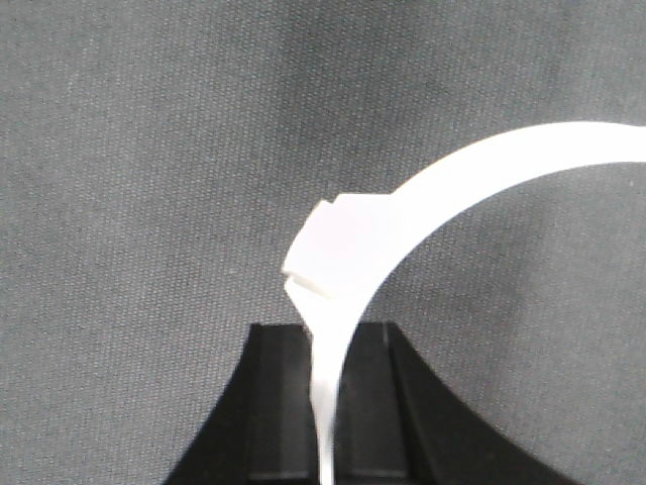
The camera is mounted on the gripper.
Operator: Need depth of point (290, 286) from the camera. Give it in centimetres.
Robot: 11.3 centimetres.
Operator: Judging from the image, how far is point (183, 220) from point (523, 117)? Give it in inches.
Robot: 5.8 inches.
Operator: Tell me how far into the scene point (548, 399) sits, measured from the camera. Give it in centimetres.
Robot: 21.8 centimetres.
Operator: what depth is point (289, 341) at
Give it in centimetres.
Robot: 10.9 centimetres.
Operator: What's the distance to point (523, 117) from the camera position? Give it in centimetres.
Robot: 20.3 centimetres.
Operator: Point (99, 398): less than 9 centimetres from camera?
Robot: No.
